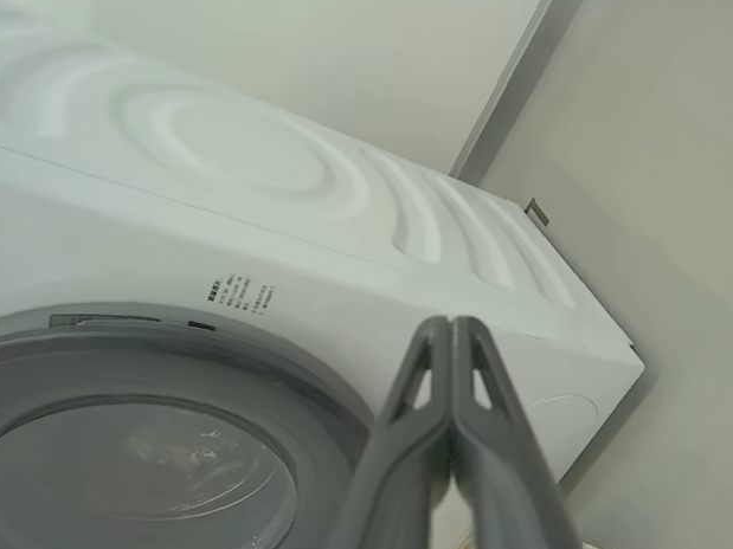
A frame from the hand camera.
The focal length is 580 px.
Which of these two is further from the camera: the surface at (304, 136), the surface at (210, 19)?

surface at (210, 19)

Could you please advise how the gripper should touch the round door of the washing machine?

Gently, avoiding scratches

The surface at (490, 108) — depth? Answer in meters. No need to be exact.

1.07

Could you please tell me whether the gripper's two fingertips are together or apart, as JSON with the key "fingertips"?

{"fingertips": "together"}

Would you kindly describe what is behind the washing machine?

There are plain, pale walls behind it.

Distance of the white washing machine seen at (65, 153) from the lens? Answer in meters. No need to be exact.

0.51

